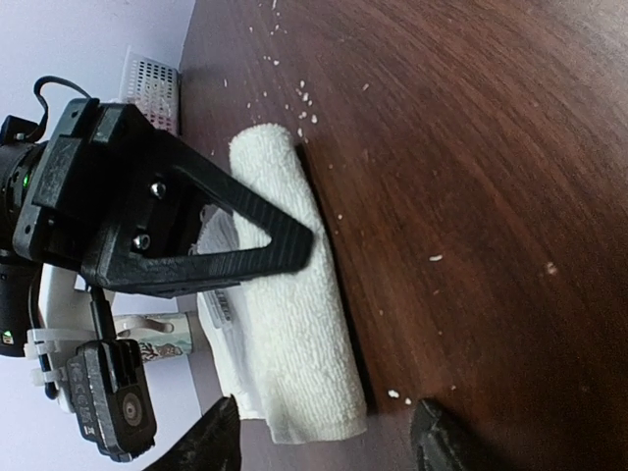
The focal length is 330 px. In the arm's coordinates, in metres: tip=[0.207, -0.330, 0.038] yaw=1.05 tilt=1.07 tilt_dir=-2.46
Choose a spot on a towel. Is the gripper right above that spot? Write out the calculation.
Towel: pixel (295, 358)
Going straight down, the gripper lands at: (392, 393)
Gap right in the picture ≈ -0.024 m
Gap up in the picture ≈ 0.009 m
Picture right, in the arm's axes = (cos(yaw), sin(yaw)) = (cos(1.05), sin(1.05)) = (0.498, 0.867)
Picture up, in the arm's axes = (-sin(yaw), cos(yaw)) = (-0.867, 0.498)
Move = gap right * picture right + gap up * picture up = -0.024 * (0.498, 0.867) + 0.009 * (-0.867, 0.498) = (-0.020, -0.016) m
Goal = tip + move = (0.207, -0.330) + (-0.020, -0.016) = (0.187, -0.346) m
Length of the move = sqrt((-0.020)^2 + (-0.016)^2) = 0.026 m
Lined up (within 0.02 m)? 0.026 >= 0.02, so no
